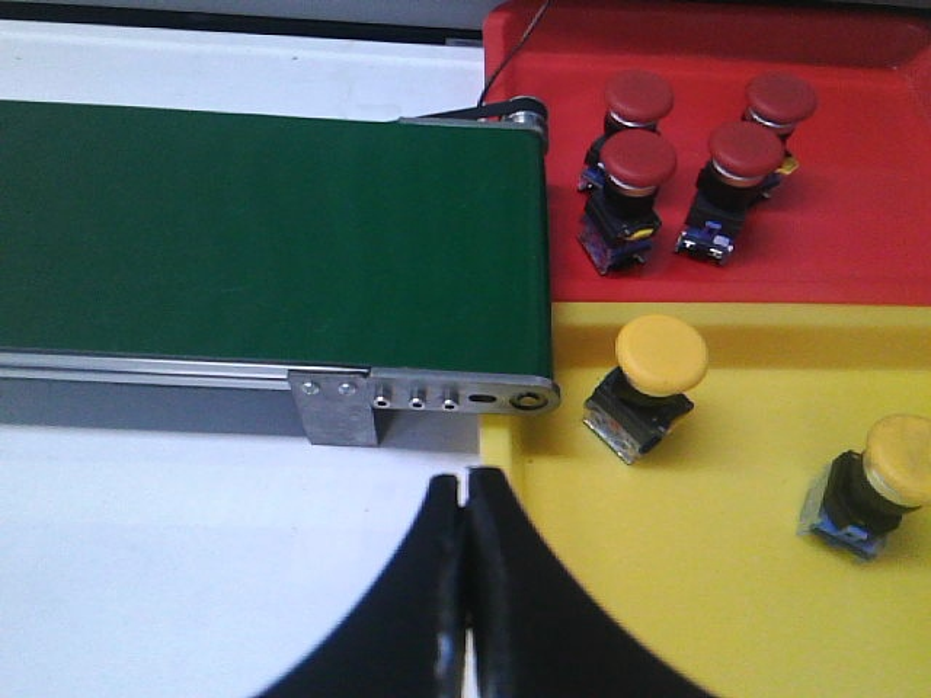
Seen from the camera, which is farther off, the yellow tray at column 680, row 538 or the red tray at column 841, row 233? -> The red tray
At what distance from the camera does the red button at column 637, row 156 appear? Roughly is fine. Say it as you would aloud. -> Thirty-six centimetres
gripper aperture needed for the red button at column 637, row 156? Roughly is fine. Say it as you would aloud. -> Four centimetres
